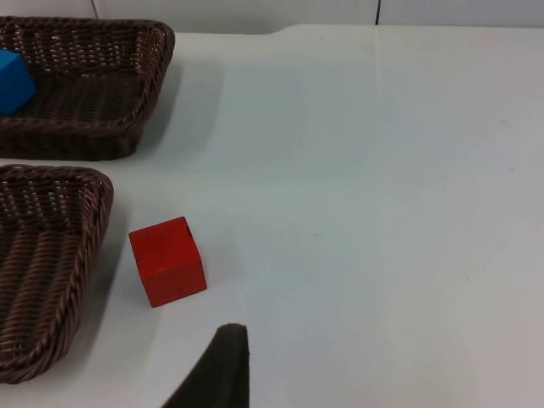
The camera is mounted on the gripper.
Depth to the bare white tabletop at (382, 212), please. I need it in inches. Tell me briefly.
It's about 19.7 inches away.
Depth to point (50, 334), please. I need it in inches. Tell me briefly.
It's about 14.2 inches away.
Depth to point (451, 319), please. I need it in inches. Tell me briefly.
It's about 16.7 inches away.
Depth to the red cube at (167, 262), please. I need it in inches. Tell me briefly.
It's about 16.1 inches away.
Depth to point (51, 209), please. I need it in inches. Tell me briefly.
It's about 18.7 inches away.
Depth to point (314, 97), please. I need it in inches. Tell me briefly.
It's about 24.3 inches away.
